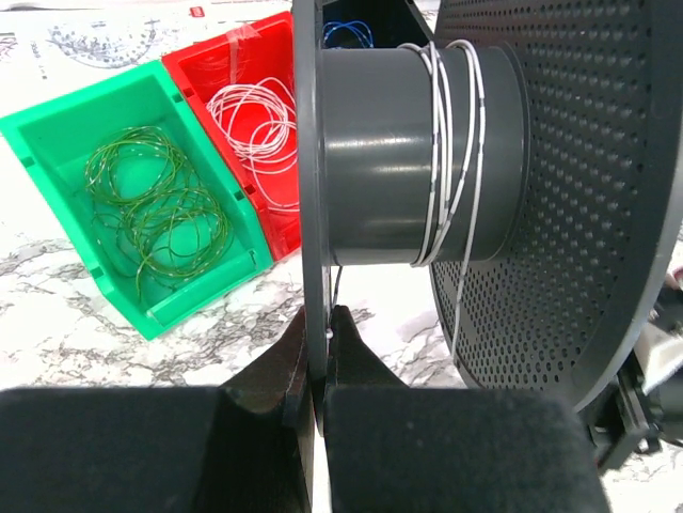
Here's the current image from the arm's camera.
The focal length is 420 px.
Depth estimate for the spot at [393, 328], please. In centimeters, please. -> 42.8 cm from the camera.
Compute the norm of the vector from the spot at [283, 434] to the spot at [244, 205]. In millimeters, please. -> I'd say 278 mm.
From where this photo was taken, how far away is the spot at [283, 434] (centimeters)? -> About 6.2 cm.
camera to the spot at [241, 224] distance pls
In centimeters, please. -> Estimated at 34.3 cm.
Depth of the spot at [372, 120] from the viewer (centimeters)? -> I'd say 12.9 cm.
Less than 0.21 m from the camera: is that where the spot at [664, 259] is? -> yes
